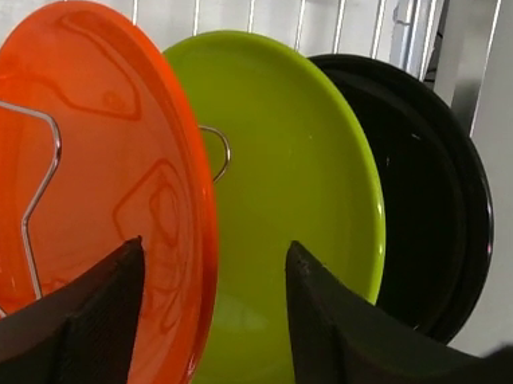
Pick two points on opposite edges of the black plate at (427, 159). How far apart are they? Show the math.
Physical size ≈ 11.3 cm
Edges: (384, 62), (456, 331)
Size in pixels = √((456 - 384)² + (331 - 62)²) = 278 px
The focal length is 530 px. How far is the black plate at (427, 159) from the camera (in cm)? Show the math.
Depth = focal length · physical size / size in pixels = 530 · 11.3 / 278 = 21.5 cm
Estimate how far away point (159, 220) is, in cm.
16.0
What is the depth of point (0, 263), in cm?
21.8
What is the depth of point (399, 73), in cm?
21.7
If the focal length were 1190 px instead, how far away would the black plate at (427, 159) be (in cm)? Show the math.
Depth = focal length · physical size / size in pixels = 1190 · 11.3 / 278 = 48.4 cm
